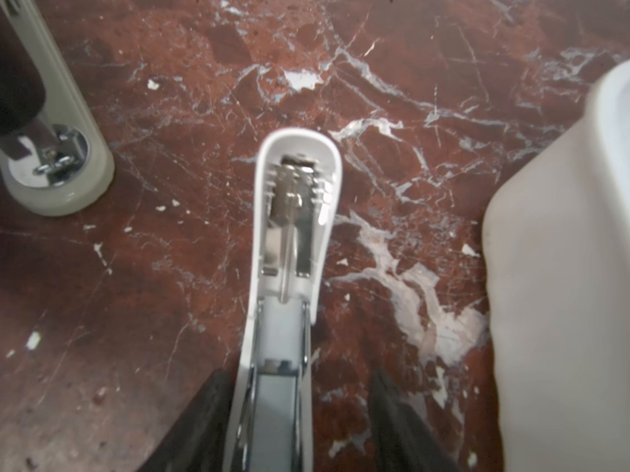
Operator: Check whether the end effector's approach axis comes within 21 mm of the stapler at [296, 235]. (yes/no)
Robot: No
Operator: How much up-down offset separates the white tray at [560, 271] from the TCP's approach line in the tool frame? Give it in millimetres. Tell me briefly.
Robot: A correction of 36 mm up.
Operator: How far must I translate sideways so my jaws align with the white tray at [560, 271]? Give it in millimetres. Tell me briefly.
Robot: Just about 80 mm right.
Operator: 10 mm forward along the gripper axis — would that still leave it short of the stapler at [296, 235]? (yes/no)
Robot: Yes
Operator: Along the approach direction, how far must the gripper still advance to reach the white tray at [560, 271]? Give it in millimetres. Tell me briefly.
Robot: Around 7 mm to go.
